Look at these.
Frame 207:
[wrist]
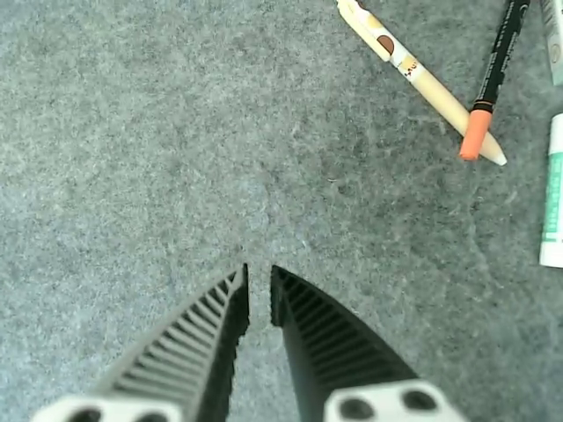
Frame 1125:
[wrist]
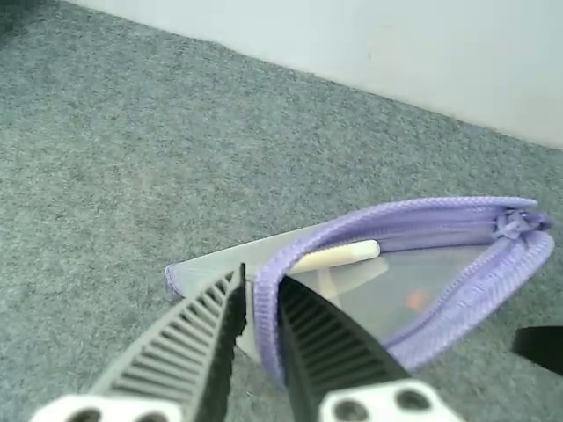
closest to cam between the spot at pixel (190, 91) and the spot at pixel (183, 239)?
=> The spot at pixel (183, 239).
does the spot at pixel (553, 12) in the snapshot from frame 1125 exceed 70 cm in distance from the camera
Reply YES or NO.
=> NO.
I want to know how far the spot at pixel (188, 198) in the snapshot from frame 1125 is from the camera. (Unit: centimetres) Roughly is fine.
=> 33 cm.
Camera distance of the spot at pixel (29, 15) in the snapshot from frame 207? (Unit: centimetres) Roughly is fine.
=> 27 cm.
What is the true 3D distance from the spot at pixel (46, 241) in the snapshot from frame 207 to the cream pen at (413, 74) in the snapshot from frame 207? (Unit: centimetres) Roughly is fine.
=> 25 cm.
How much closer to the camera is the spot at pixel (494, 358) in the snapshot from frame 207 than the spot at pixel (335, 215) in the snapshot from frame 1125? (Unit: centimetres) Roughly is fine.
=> 14 cm.
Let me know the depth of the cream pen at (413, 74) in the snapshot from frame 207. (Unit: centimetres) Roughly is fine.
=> 23 cm.
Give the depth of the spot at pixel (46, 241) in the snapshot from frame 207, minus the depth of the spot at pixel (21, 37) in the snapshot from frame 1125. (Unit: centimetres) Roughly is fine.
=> -11 cm.
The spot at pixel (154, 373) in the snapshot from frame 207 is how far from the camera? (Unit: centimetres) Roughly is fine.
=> 8 cm.
